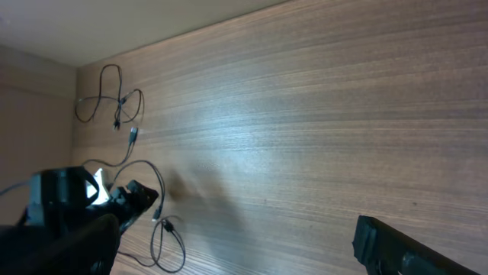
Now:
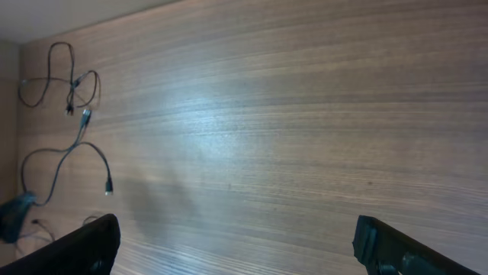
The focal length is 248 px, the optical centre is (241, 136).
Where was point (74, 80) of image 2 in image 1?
[121, 98]
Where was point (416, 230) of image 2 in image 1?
[472, 258]
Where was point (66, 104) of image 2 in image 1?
[114, 119]
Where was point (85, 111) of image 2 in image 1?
[132, 129]
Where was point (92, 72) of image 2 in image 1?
[137, 91]
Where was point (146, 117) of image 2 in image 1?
[185, 132]
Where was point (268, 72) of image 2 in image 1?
[303, 89]
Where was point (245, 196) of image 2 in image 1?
[281, 212]
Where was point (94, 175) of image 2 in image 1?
hidden
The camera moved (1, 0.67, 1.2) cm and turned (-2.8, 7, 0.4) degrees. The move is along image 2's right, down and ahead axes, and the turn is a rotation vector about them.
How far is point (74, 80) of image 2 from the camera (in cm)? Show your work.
In image 1: (121, 98)
Lens distortion: small
Corrected for the turn = (121, 98) rotated by (2.8, -7, -0.4) degrees = (79, 83)
Shift in x = 79 - 74 = 5 px, too small to triangulate
Depth ≈ 64.8 cm
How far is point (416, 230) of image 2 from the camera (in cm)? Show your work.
In image 1: (472, 258)
Lens distortion: small
Corrected for the turn = (472, 258) rotated by (2.8, -7, -0.4) degrees = (418, 231)
Shift in x = 418 - 416 = 2 px, too small to triangulate
Depth ≈ 34.2 cm
